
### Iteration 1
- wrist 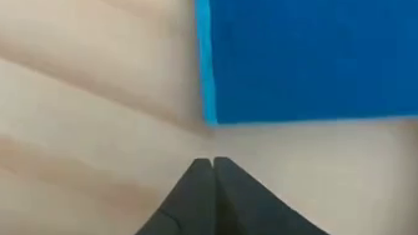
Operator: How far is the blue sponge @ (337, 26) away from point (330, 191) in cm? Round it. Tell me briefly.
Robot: ~6 cm
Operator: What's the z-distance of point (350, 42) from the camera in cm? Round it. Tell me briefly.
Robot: Close to 14 cm.
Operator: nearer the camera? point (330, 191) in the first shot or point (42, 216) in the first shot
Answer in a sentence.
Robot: That would be point (42, 216) in the first shot.

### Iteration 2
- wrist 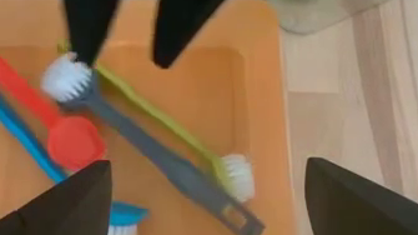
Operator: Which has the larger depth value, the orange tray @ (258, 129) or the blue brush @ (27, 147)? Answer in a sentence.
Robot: That would be the orange tray.
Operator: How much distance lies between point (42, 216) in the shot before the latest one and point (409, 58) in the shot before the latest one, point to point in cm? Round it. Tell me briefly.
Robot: About 14 cm apart.
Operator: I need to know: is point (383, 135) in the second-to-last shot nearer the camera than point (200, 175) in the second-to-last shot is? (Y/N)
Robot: N.

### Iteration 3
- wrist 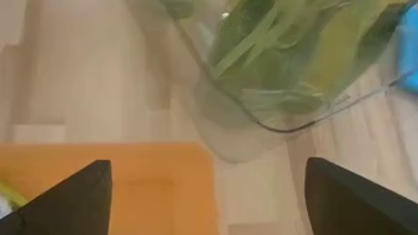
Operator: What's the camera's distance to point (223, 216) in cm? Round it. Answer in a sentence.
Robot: It's roughly 35 cm from the lens.

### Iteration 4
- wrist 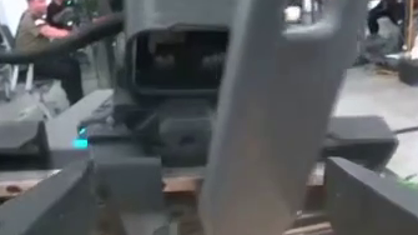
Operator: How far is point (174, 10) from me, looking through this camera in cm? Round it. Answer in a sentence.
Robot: It's roughly 14 cm from the lens.
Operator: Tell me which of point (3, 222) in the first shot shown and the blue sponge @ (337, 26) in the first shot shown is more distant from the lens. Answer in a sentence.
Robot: That would be the blue sponge @ (337, 26) in the first shot shown.
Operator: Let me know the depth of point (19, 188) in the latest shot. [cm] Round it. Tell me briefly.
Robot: Approximately 16 cm.
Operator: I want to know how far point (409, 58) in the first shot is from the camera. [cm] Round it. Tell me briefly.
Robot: Estimated at 15 cm.
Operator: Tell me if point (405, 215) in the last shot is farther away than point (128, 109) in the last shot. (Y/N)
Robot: N.
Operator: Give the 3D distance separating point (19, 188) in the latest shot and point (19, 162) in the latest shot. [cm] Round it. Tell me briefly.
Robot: approx 1 cm
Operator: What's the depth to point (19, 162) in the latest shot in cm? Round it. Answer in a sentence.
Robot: It's about 17 cm away.
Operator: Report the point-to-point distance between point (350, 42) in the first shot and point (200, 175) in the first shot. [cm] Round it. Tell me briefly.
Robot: Around 8 cm, point to point.
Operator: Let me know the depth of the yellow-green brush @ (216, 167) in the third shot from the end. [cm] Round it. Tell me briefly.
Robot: Looks like 31 cm.
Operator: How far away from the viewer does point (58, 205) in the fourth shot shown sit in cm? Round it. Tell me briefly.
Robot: Roughly 8 cm.
